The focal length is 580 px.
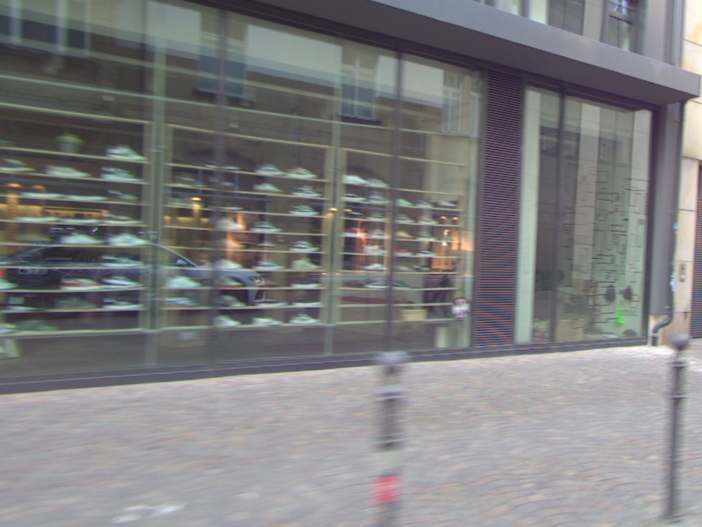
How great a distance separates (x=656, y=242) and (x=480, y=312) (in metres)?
3.54

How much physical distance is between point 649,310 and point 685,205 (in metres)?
1.91

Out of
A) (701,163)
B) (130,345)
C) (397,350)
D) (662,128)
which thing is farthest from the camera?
(701,163)

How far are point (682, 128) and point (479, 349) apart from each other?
539 centimetres

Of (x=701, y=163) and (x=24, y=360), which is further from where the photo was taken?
(x=701, y=163)

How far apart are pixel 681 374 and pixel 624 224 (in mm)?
3376

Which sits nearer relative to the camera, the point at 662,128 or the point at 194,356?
the point at 194,356

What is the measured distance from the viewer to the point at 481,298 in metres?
7.64

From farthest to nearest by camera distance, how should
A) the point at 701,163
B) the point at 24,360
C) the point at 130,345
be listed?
the point at 701,163 > the point at 130,345 > the point at 24,360

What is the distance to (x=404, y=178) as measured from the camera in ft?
49.4

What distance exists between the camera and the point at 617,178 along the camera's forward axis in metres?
9.50

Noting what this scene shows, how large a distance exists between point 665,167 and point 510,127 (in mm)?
3048

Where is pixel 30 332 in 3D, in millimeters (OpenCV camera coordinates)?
(-2876, 608, 5789)

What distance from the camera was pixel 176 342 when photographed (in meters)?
6.29

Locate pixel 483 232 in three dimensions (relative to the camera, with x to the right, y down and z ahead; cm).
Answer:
(177, -39, 754)

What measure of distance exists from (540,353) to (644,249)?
284 centimetres

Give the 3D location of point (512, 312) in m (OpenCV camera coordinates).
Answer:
(2.26, 0.66, 7.84)

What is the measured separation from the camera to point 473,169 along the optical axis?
7531 millimetres

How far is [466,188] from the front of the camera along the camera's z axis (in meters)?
7.80

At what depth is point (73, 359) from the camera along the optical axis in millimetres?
5854

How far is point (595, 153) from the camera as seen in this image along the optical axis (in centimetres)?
1002

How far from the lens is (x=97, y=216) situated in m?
5.85

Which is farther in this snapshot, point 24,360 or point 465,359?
point 465,359
